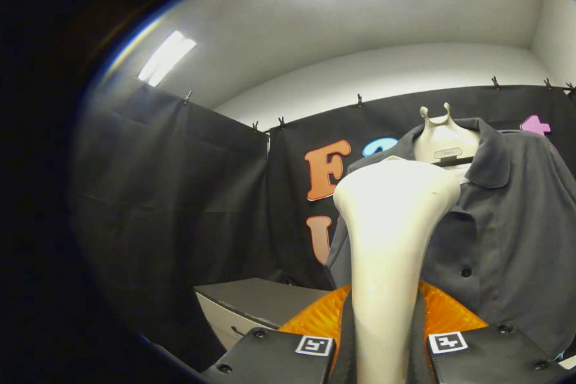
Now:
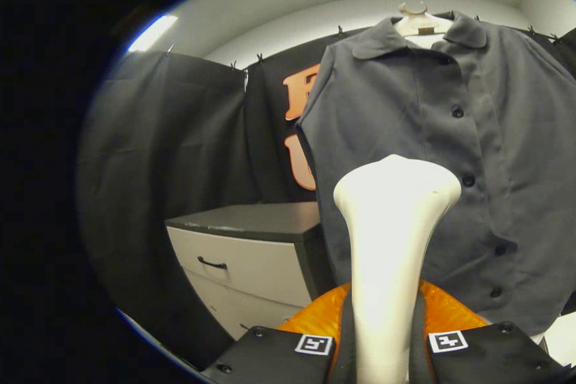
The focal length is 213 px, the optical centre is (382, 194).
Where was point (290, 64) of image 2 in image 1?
[311, 136]
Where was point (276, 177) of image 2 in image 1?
[297, 252]
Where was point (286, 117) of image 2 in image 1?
[308, 197]
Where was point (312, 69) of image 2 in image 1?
[333, 148]
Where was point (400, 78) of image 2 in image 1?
hidden
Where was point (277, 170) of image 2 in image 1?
[298, 245]
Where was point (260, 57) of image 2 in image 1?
[282, 121]
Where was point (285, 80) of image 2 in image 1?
[307, 155]
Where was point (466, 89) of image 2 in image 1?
[477, 249]
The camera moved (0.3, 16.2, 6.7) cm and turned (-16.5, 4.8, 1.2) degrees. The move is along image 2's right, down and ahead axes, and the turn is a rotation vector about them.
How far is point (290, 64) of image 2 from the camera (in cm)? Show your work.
Match in image 1: (311, 136)
Lens distortion: too large to triangulate
Depth by eye: about 91.2 cm
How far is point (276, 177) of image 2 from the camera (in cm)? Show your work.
Match in image 1: (297, 252)
Lens distortion: too large to triangulate
Depth by eye: about 104.7 cm
